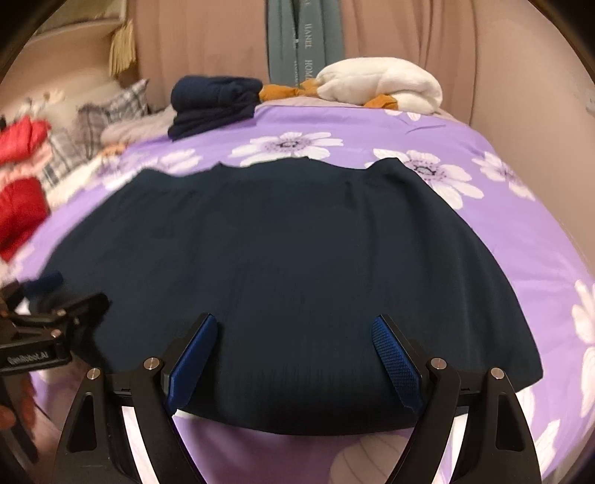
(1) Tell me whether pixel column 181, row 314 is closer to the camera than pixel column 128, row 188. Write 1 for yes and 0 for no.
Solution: 1
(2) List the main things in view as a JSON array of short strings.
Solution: ["dark navy garment", "purple floral bedding", "folded dark cloth", "white and mustard bundle", "red puffy item", "plaid fabric", "beige curtains", "gold tassel", "black gripper with blue pads"]
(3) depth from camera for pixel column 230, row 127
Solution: 601 millimeters
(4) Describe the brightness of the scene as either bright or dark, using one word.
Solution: Bright
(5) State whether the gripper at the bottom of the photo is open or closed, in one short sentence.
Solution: The gripper is open.
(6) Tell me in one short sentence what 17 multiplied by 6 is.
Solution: 17 multiplied by 6 is 102.
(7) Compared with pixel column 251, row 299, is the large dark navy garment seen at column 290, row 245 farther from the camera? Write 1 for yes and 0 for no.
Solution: 1
